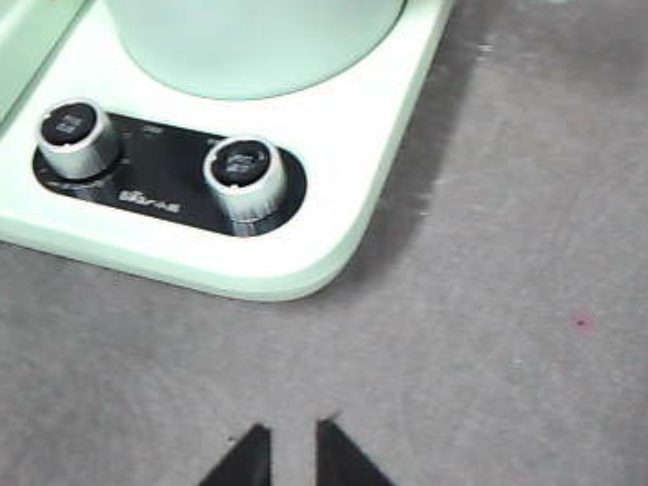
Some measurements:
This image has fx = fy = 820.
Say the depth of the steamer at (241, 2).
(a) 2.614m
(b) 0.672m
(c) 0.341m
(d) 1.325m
(c) 0.341m
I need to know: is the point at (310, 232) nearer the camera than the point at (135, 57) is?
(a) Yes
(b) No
(a) Yes
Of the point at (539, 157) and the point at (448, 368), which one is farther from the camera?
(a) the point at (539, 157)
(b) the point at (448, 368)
(a) the point at (539, 157)
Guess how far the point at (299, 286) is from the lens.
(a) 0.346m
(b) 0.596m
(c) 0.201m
(a) 0.346m
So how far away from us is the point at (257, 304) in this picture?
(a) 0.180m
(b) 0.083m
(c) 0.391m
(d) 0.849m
(c) 0.391m
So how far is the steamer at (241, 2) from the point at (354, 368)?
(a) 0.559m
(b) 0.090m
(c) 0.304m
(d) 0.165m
(d) 0.165m
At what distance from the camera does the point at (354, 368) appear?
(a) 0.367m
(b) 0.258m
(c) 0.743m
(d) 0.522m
(a) 0.367m
